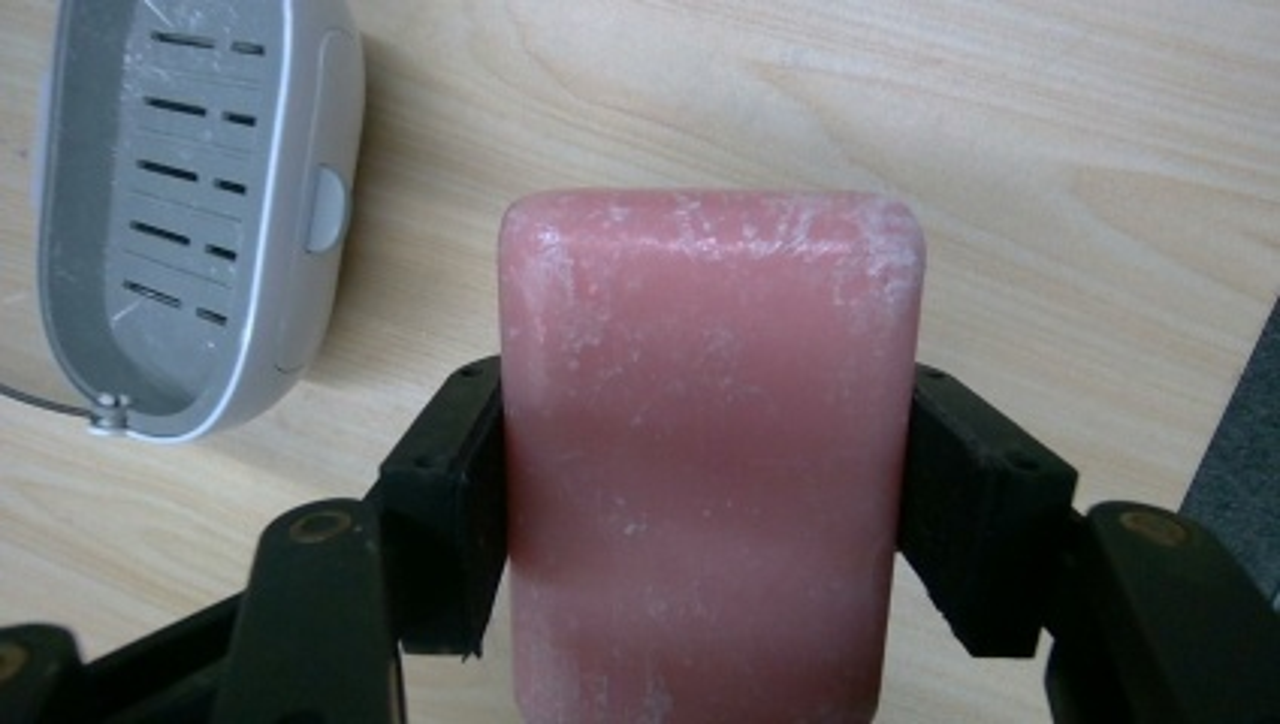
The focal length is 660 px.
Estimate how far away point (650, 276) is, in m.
0.073
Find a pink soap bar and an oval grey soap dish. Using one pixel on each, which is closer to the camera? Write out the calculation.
Pink soap bar: pixel (713, 309), depth: about 7.3 cm
Oval grey soap dish: pixel (206, 101), depth: about 16.3 cm
Comparison: 7.3 < 16.3
Closer to the camera: pink soap bar
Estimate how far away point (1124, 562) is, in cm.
6.1
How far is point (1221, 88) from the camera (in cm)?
16.1
